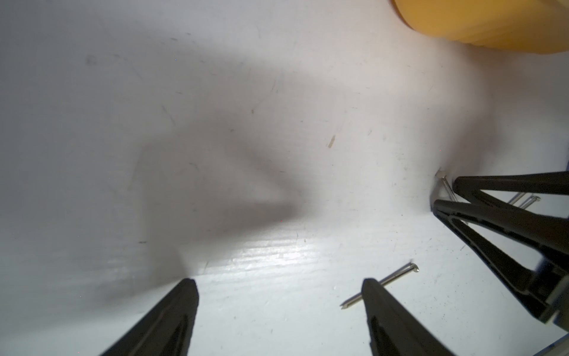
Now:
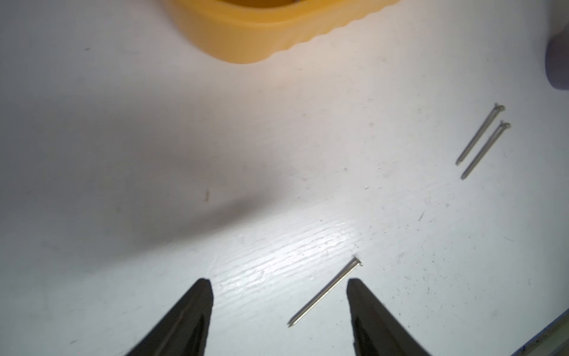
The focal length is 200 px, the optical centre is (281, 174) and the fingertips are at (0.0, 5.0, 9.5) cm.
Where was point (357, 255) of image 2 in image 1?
[413, 261]
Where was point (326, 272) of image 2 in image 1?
[386, 267]
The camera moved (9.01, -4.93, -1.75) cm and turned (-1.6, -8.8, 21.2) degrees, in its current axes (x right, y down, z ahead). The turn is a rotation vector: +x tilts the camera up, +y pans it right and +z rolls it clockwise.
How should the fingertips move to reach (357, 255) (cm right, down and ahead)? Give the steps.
In image 1: (413, 261)
Lens distortion: small
Corrected for the turn = (413, 261) rotated by (1.6, 8.8, -21.2) degrees = (486, 200)
Disparity in x = 486 - 357 = 129 px
Pixels from centre = 486 - 281 = 205 px
Depth = (focal length * move right - pixels from centre * move ahead) / disparity = (200 * 9.01 - 205 * (-1.75)) / 129 = (1802 - (-358.75)) / 129 = 2160.75 / 129 = 16.8 cm
Right of the camera ≈ 6.4 cm
Down from the camera ≈ 6.4 cm
From the fingertips = (right, down, depth) - fingertips = (6.4, 6.4, 16.8) - (0.0, 5.0, 9.5) = (6.4, 1.4, 7.3) cm
Is that point where the fingertips would close? no
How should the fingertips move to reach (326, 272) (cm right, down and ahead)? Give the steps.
In image 1: (386, 267)
Lens distortion: small
Corrected for the turn = (386, 267) rotated by (1.6, 8.8, -21.2) degrees = (457, 216)
Disparity in x = 457 - 326 = 131 px
Pixels from centre = 457 - 281 = 176 px
Depth = (focal length * move right - pixels from centre * move ahead) / disparity = (200 * 9.01 - 176 * (-1.75)) / 131 = (1802 - (-308)) / 131 = 2110 / 131 = 16.1 cm
Right of the camera ≈ 3.6 cm
Down from the camera ≈ 7.4 cm
From the fingertips = (right, down, depth) - fingertips = (3.6, 7.4, 16.1) - (0.0, 5.0, 9.5) = (3.6, 2.4, 6.6) cm
Is that point where the fingertips would close? no
